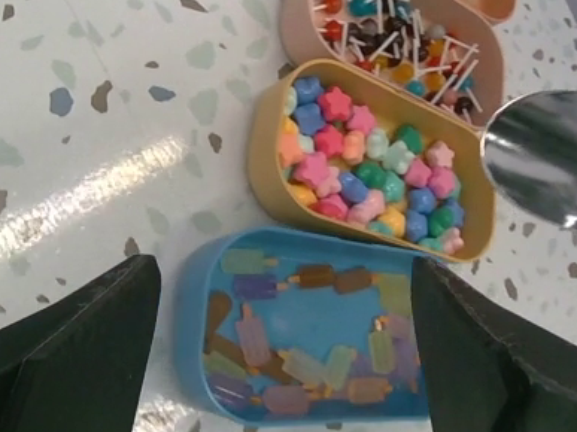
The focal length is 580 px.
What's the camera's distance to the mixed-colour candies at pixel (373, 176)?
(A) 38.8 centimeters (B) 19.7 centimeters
A
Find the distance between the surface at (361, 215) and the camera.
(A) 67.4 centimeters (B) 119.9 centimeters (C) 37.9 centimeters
C
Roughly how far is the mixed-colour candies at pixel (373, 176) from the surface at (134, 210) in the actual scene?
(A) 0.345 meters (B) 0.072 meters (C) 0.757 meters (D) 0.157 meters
D
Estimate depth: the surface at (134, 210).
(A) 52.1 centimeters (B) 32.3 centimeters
B
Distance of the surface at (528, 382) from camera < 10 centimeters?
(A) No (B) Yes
B
